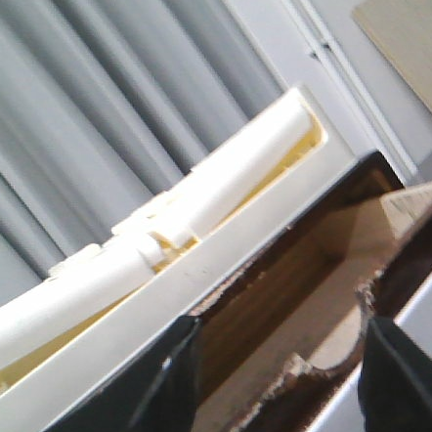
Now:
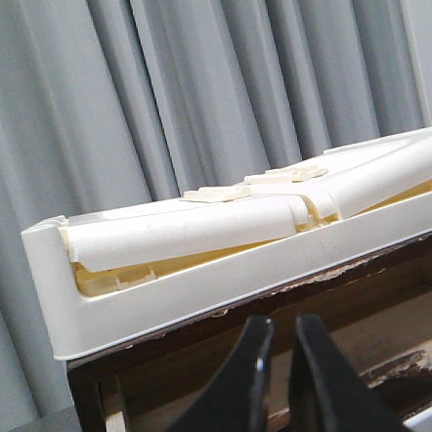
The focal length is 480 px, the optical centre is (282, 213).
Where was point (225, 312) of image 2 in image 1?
[101, 393]
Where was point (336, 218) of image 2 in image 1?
[195, 241]
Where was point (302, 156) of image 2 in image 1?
hidden
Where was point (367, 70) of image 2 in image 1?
[217, 71]
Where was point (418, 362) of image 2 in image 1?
[292, 369]
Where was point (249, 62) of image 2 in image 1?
[93, 104]
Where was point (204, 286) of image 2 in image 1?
[69, 376]
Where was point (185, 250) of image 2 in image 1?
[29, 348]
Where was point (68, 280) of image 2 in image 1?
out of view
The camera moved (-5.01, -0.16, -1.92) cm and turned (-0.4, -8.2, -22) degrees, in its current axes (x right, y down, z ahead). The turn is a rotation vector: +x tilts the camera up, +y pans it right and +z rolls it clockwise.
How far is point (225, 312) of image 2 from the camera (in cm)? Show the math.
Same point in image 1: (101, 393)
Lens distortion: small
Without the rotation = (101, 393) rotated by (0.4, 8.2, 22) degrees = (125, 316)
Disparity in x = 125 - 225 = -100 px
Pixels from centre = 125 - 282 = -157 px
Depth = (focal length × move right - pixels from centre × move ahead) / disparity = (480 × (-5.01) - (-157) × (-1.92)) / (-100) = (-2404.8 - 301.44) / (-100) = -2706.24 / (-100) = 27.1 cm
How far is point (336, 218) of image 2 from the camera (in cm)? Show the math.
Same point in image 1: (195, 241)
Lens distortion: small
Without the rotation = (195, 241) rotated by (0.4, 8.2, 22) degrees = (260, 216)
Disparity in x = 260 - 336 = -76 px
Pixels from centre = 260 - 282 = -22 px
Depth = (focal length × move right - pixels from centre × move ahead) / disparity = (480 × (-5.01) - (-22) × (-1.92)) / (-76) = (-2404.8 - 42.24) / (-76) = -2447.04 / (-76) = 32.2 cm
